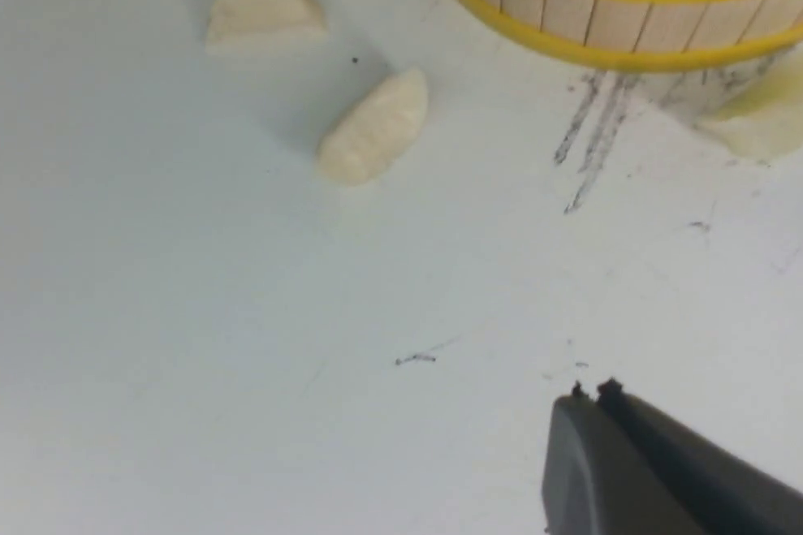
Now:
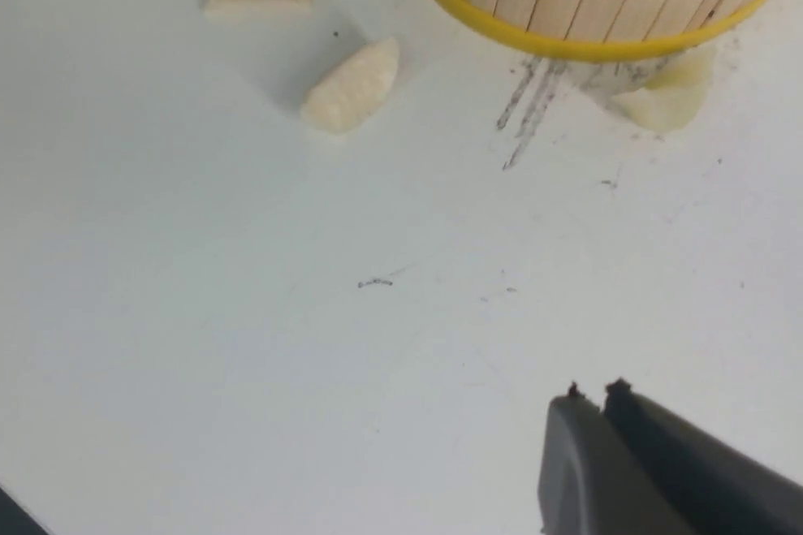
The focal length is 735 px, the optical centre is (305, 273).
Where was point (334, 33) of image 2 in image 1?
[352, 60]
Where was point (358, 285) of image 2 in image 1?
[395, 365]
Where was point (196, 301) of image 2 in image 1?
[215, 388]
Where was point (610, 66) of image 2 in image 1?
[695, 73]
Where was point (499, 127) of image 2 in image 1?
[558, 161]
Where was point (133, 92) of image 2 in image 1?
[136, 148]
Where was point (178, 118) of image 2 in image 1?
[185, 174]
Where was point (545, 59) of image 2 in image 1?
[611, 72]
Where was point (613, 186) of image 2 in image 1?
[704, 229]
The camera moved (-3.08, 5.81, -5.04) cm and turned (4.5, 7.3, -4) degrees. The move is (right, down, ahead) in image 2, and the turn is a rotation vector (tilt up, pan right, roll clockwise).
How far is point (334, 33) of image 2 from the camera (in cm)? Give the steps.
In image 1: (352, 60)
Lens distortion: small
With the camera's turn undone = (352, 60) rotated by (-4.5, -7.3, 4) degrees = (271, 122)
Disparity in y = 122 - 33 = 89 px
Pixels from centre = 122 - 273 = -151 px
Depth = (focal length · move down - pixels from centre · move ahead) / disparity = (735 · 5.81 - (-151) · (-5.04)) / 89 = (4270.35 - 761.04) / 89 = 3509.31 / 89 = 39.4 cm
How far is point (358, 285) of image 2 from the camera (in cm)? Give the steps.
In image 1: (395, 365)
Lens distortion: small
With the camera's turn undone = (395, 365) rotated by (-4.5, -7.3, 4) degrees = (293, 426)
Disparity in y = 426 - 285 = 141 px
Pixels from centre = 426 - 273 = 153 px
Depth = (focal length · move down - pixels from centre · move ahead) / disparity = (735 · 5.81 - 153 · (-5.04)) / 141 = (4270.35 - (-771.12)) / 141 = 5041.47 / 141 = 35.8 cm
